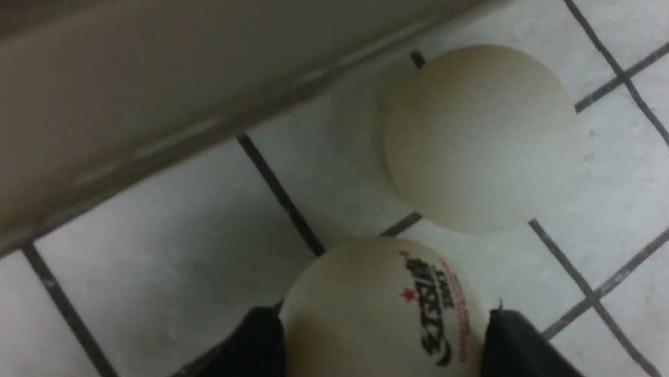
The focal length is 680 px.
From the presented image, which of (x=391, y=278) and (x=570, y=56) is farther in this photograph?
(x=570, y=56)

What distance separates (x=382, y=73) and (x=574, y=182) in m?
0.055

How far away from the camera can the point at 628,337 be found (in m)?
0.160

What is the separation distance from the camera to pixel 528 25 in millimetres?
176

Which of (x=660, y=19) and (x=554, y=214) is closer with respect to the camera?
(x=554, y=214)

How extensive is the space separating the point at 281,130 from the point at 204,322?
4.6cm

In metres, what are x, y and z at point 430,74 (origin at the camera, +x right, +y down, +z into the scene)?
(0.020, -0.023, 0.138)

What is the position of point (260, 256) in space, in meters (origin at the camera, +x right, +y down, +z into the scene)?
(-0.016, 0.015, 0.147)

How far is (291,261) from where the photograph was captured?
14.8cm

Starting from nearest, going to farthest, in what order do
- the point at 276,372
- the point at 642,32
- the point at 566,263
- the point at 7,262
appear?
1. the point at 276,372
2. the point at 7,262
3. the point at 566,263
4. the point at 642,32

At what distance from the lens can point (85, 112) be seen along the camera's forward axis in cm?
5.9

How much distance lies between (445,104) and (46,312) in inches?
3.45

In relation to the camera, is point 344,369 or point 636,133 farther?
point 636,133

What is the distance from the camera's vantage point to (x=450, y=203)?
13.8cm

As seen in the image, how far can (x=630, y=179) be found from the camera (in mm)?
171

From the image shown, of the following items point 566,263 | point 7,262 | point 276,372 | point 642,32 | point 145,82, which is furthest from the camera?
point 642,32

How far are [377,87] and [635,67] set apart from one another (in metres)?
0.073

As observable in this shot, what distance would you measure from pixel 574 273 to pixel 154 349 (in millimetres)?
97

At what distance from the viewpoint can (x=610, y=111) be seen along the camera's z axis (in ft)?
0.576

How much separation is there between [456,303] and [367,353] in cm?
1.9

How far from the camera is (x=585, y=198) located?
0.548 feet

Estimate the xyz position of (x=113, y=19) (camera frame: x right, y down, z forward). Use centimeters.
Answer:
(-2.0, -1.5, 6.2)

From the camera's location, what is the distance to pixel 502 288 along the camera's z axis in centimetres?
15.6
